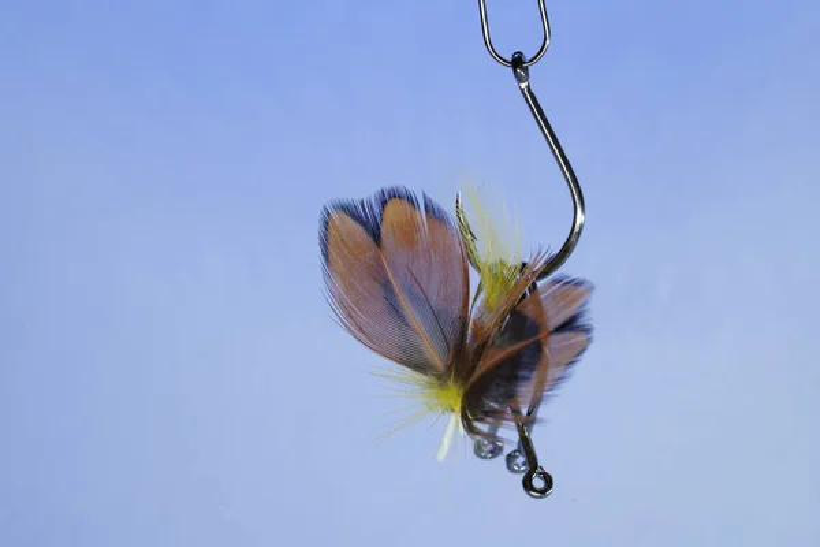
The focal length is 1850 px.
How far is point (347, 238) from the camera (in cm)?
17.4
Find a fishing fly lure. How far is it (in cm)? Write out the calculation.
Location: (440, 316)
Edges: (323, 215), (552, 384)
Span in the image = sqrt((552 - 323)**2 + (384 - 215)**2) = 285 px
Physical span ~ 2.7 cm
Depth = focal length * physical span / span in the image = 1850 * 2.7 / 285 = 17.5 cm
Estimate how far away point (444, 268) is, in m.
0.174
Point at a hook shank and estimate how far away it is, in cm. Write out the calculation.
Location: (561, 162)
Edges: (520, 52), (571, 252)
Span in the image = sqrt((571 - 520)**2 + (252 - 52)**2) = 206 px
Physical span ~ 2.0 cm
Depth = focal length * physical span / span in the image = 1850 * 2.0 / 206 = 18.0 cm
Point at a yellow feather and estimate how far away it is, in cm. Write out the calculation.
Location: (489, 248)
Edges: (469, 186), (503, 293)
Span in the image = sqrt((503 - 469)**2 + (293 - 186)**2) = 112 px
Physical span ~ 1.1 cm
Depth = focal length * physical span / span in the image = 1850 * 1.1 / 112 = 18.2 cm
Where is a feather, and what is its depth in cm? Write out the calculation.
Location: (397, 278)
Edges: (360, 201), (444, 372)
Span in the image = sqrt((444 - 360)**2 + (372 - 201)**2) = 191 px
Physical span ~ 1.8 cm
Depth = focal length * physical span / span in the image = 1850 * 1.8 / 191 = 17.4 cm
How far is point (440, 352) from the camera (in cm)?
17.5
